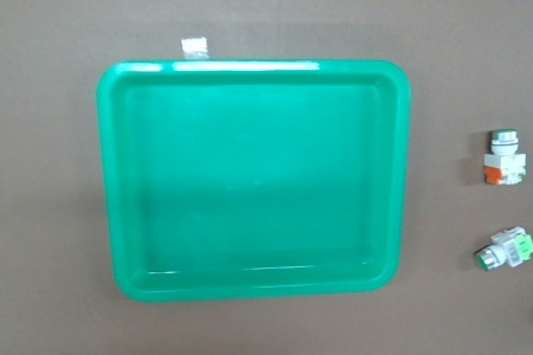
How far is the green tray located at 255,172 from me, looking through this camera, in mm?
The green tray located at 255,172 sits about 523mm away.

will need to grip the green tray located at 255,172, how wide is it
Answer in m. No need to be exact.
Around 0.32m, I'd say.

